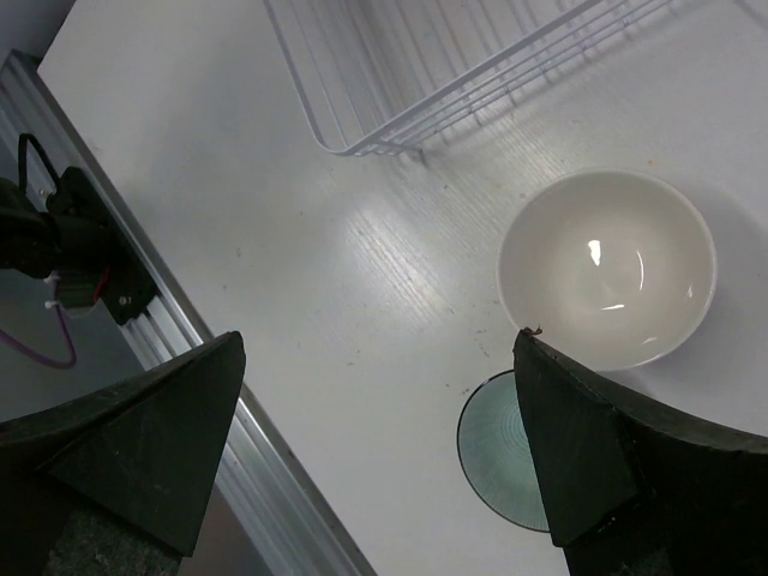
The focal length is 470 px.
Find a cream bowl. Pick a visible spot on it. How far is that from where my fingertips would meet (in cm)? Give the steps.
Where the fingertips would meet: at (377, 344), depth: about 14.9 cm
Cream bowl: at (609, 258), depth: about 33.8 cm
Forward = object depth - fingertip depth = 33.8 - 14.9 = 18.9 cm
Right of the fingertips: about 16.0 cm
Down from the fingertips: about -3.8 cm
Straight-line distance = sqrt(forward^2 + right^2 + down^2) = sqrt(18.9^2 + 16.0^2 + (-3.8)^2) = 25.1 cm
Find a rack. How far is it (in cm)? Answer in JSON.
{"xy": [388, 72], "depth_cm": 41.4}
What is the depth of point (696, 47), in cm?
32.4
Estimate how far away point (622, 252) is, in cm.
33.4
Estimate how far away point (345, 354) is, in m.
0.439
